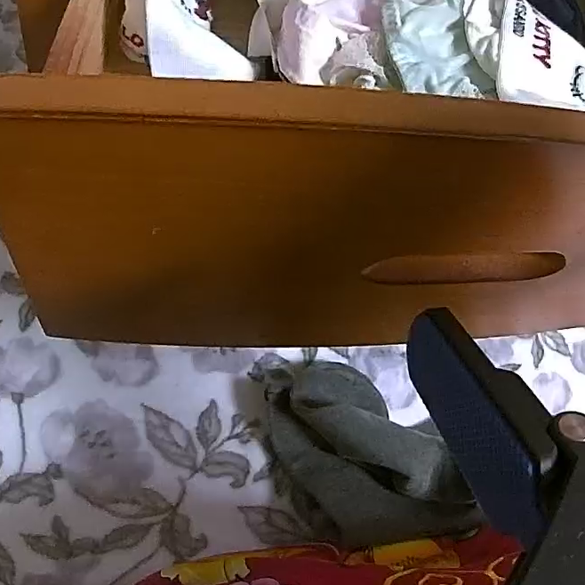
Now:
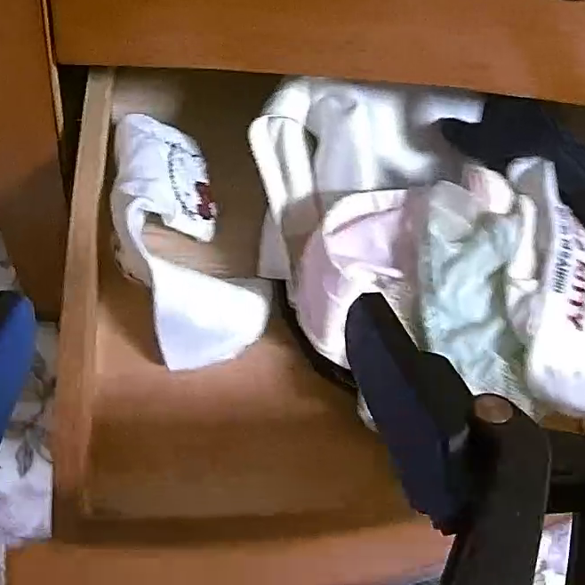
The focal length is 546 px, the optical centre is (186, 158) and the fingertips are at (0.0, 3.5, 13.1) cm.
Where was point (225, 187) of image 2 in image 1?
[220, 5]
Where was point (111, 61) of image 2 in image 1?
out of view
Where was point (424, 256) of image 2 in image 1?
[387, 10]
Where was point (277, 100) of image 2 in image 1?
out of view
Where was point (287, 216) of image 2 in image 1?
[270, 5]
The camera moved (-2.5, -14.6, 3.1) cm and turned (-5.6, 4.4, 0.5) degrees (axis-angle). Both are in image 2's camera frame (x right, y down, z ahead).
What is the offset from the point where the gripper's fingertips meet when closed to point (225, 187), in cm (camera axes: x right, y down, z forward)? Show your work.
Match in image 1: (220, 5)
Lens distortion: small
With the camera's turn undone = (220, 5) rotated by (5.6, -4.4, -0.5) degrees = (177, -54)
Shift in y = -54 - 187 = -241 px
Pixels from centre = -54 - 158 = -212 px
Depth = (focal length × move down - pixels from centre × move ahead) / shift = (546 × (-14.6) - (-212) × 3.1) / (-241) = (-7971.6 - (-657.2)) / (-241) = -7314.4 / (-241) = 30.4 cm
Right of the camera = (x - centre x) × depth / focal length = (225 - 186) × 30.4 / 546 = 2.2 cm
Down from the camera = (y - centre y) × depth / focal length = (187 - 158) × 30.4 / 546 = 1.6 cm
From the fingertips = (right, down, depth) - fingertips = (2.2, 1.6, 30.4) - (0.0, 3.5, 13.1) = (2.2, -1.9, 17.3) cm
Is that point where the fingertips would close? no
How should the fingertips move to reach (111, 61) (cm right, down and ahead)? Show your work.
Match in image 1: out of view, so can't triangulate
Depth by eye ≈ 22.2 cm
Right of the camera = (x - centre x) × depth / focal length = (111 - 186) × 22.2 / 546 = -3.0 cm
Down from the camera = (y - centre y) × depth / focal length = (61 - 158) × 22.2 / 546 = -3.9 cm
From the fingertips = (right, down, depth) - fingertips = (-3.0, -3.9, 22.2) - (0.0, 3.5, 13.1) = (-3.0, -7.4, 9.1) cm
Is that point where the fingertips would close? no
